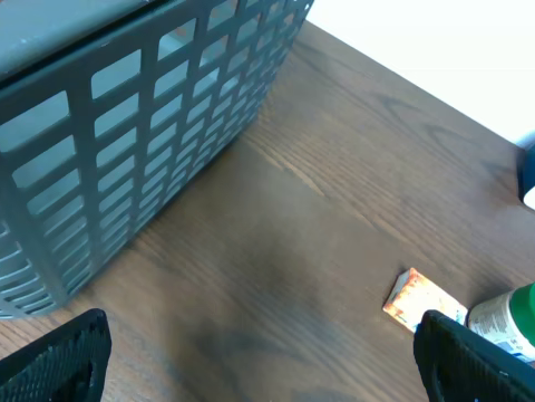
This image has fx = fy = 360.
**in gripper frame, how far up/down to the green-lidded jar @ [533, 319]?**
16.8 cm down

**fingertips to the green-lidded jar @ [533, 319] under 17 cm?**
no

